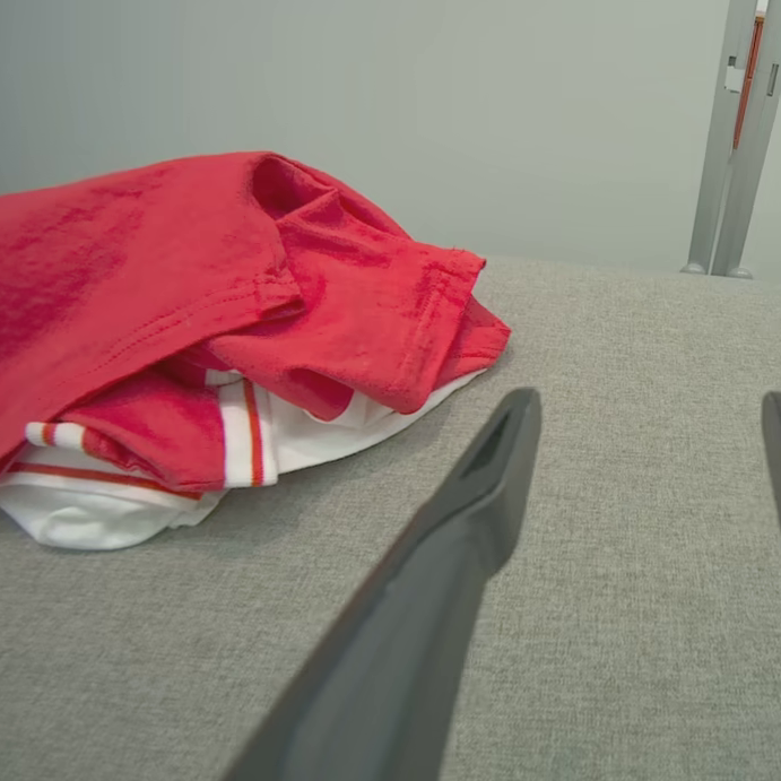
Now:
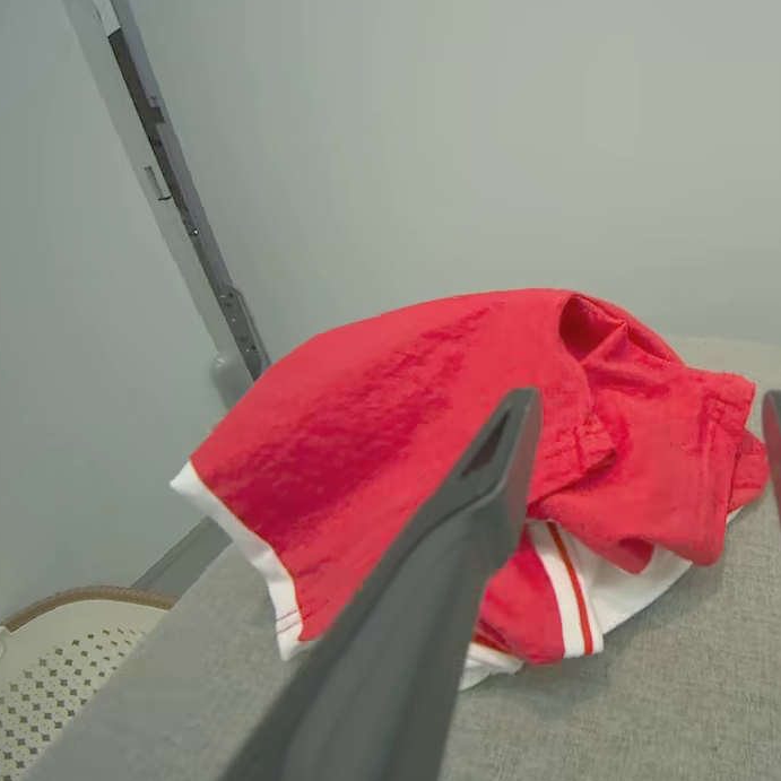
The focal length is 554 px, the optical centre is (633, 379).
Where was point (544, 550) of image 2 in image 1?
[228, 403]
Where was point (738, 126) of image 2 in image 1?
[537, 57]
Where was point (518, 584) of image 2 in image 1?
[180, 423]
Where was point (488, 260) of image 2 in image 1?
hidden
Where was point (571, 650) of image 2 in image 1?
[234, 479]
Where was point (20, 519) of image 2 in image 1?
out of view
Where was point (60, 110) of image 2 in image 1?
out of view
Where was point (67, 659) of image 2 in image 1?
out of view
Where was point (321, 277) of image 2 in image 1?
hidden
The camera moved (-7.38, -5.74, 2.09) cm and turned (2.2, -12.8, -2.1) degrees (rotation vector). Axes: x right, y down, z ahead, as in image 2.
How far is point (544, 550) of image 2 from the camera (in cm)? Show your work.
In image 1: (228, 403)
Lens distortion: too large to triangulate
Depth by eye ≈ 22.5 cm
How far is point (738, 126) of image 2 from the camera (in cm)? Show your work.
In image 1: (537, 57)
Lens distortion: small
Without the rotation = (537, 57) rotated by (-2.2, 12.8, 2.1) degrees = (673, 87)
Parallax in x = 673 - 738 = -65 px
Pixels from centre = 673 - 633 = 40 px
Depth = (focal length * move right - pixels from centre * move ahead) / parallax = (554 * (-7.38) - 40 * 2.09) / (-65) = (-4088.52 - 83.6) / (-65) = -4172.12 / (-65) = 64.2 cm
